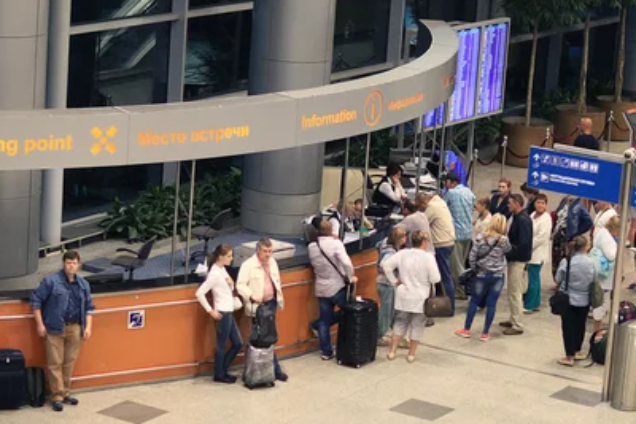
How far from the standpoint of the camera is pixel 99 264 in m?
22.3

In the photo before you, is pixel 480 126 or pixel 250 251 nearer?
pixel 250 251

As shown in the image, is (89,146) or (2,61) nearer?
(89,146)

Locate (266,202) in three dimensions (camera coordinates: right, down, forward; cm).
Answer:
(-69, -13, 2508)

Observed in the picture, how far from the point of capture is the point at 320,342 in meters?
19.3

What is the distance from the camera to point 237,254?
22042 mm

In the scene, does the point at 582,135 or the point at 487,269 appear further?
the point at 582,135

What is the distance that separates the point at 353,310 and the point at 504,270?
7.99ft

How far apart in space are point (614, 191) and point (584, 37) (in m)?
14.2

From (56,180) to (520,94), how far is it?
40.4 ft

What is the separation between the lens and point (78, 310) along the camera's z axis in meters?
17.1

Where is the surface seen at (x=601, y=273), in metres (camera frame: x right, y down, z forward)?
(3.10, 0.68, 20.41)

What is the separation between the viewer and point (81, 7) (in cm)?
2365

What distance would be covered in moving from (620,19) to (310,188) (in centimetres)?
1044

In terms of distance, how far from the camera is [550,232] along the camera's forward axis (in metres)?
21.9

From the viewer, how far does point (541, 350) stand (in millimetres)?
19999

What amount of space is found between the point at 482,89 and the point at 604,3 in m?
8.61

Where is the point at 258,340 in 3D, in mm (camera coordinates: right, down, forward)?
(-574, 1240, 18011)

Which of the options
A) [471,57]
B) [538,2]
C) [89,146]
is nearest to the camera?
[89,146]

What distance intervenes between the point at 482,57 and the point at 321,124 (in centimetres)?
638

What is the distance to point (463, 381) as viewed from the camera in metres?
18.8

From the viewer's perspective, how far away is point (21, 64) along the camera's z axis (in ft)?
66.0

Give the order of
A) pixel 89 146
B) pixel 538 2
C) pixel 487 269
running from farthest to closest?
pixel 538 2
pixel 487 269
pixel 89 146
